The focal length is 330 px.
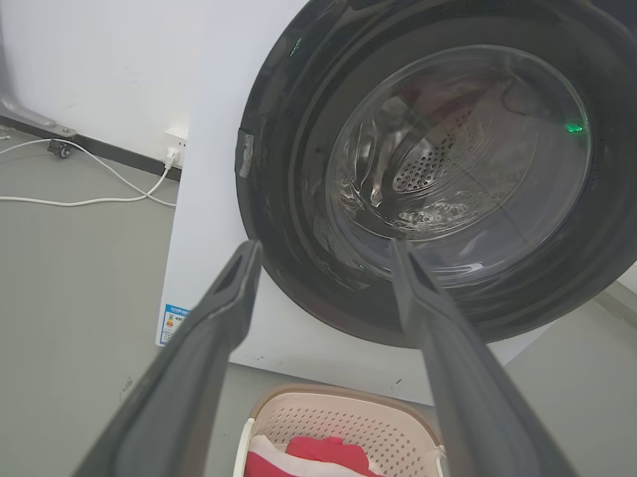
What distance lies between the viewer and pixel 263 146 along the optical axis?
341mm

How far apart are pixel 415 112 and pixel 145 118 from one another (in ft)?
2.991

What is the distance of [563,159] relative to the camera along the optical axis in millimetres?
365

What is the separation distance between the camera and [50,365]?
21.74 inches

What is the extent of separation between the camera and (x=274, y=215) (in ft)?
1.278

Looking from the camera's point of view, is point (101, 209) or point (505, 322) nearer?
point (505, 322)

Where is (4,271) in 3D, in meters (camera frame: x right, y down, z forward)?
(-0.632, 0.068, 0.655)

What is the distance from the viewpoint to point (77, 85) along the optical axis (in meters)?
0.941

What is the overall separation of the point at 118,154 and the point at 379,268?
1.004 m

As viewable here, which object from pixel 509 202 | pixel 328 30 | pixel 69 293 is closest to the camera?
pixel 328 30

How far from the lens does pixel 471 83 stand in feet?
1.143

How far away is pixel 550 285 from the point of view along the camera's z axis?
423 millimetres

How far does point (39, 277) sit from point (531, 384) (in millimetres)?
1209

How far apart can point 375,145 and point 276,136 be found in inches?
5.57

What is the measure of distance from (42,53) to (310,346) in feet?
3.557

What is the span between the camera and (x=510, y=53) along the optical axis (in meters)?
0.305

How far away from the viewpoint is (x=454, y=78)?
1.128 ft

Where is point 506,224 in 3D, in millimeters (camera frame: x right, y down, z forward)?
(266, -20, 445)

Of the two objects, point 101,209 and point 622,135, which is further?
point 101,209

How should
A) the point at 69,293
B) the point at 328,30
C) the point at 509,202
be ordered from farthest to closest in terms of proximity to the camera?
the point at 69,293
the point at 509,202
the point at 328,30

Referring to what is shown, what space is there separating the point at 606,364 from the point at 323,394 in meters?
1.134

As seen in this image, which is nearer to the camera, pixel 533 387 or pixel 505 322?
pixel 505 322

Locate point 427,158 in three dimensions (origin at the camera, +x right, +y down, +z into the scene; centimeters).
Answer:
(14.6, -10.8, 42.7)
